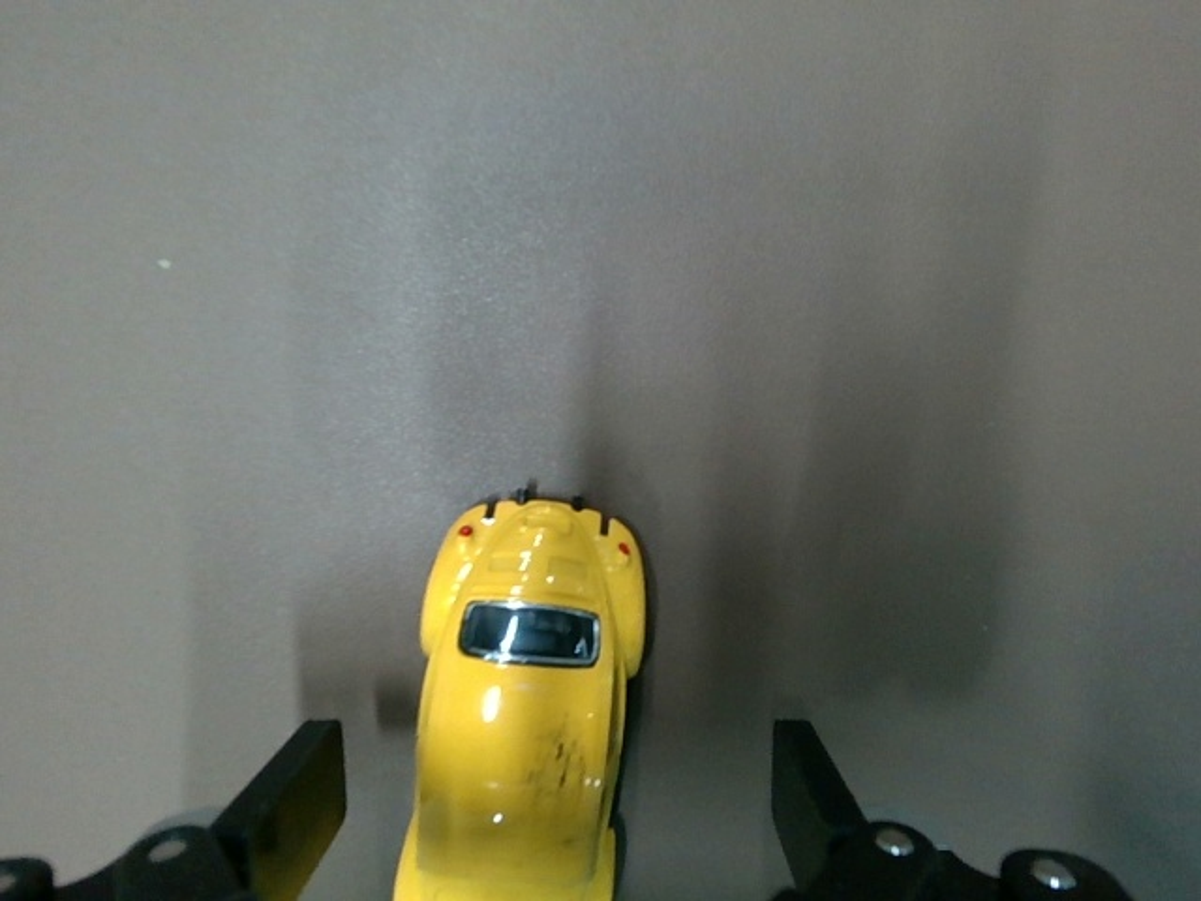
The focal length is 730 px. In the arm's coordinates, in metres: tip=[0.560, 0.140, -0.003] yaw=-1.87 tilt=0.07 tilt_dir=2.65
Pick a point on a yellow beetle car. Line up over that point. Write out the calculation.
Yellow beetle car: at (522, 721)
Spot straight below the gripper: (560, 733)
Gap right in the picture: about -0.004 m
Gap up in the picture: about 0.020 m
Picture right, in the arm's axes = (cos(yaw), sin(yaw)) = (cos(-1.87), sin(-1.87)) = (-0.295, -0.956)
Picture up, in the arm's axes = (-sin(yaw), cos(yaw)) = (0.956, -0.295)
Move = gap right * picture right + gap up * picture up = -0.004 * (-0.295, -0.956) + 0.020 * (0.956, -0.295) = (0.020, -0.002) m
Goal = tip + move = (0.560, 0.140) + (0.020, -0.002) = (0.580, 0.138) m
Distance to move = sqrt(0.020^2 + (-0.002)^2) = 0.02010 m
Lined up before moving (within 0.02 m)? 0.02010 >= 0.02, so no
